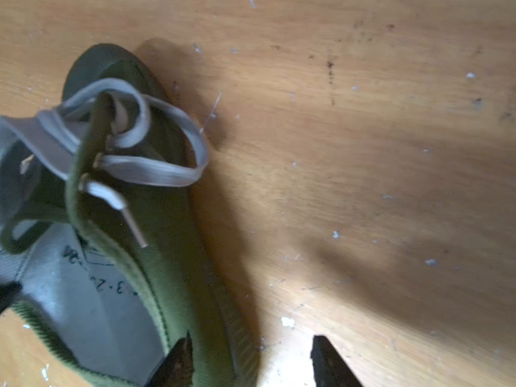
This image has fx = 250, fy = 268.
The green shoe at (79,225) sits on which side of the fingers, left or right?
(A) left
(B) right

(A) left

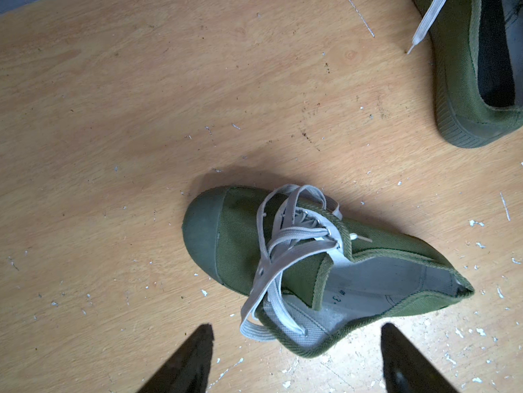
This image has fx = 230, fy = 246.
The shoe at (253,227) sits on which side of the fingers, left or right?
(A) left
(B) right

(A) left

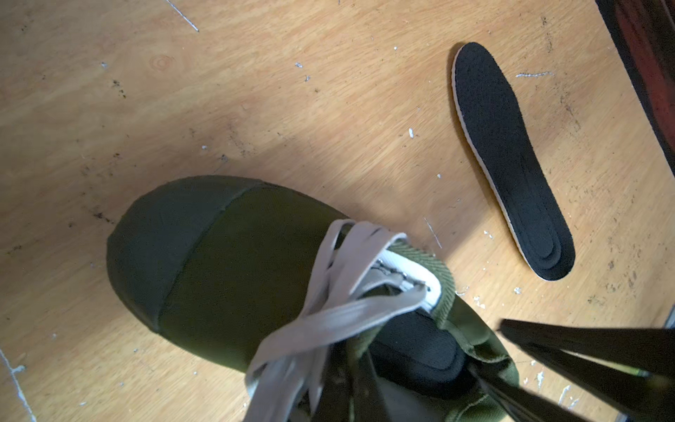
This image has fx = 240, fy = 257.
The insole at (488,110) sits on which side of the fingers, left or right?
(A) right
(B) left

(A) right

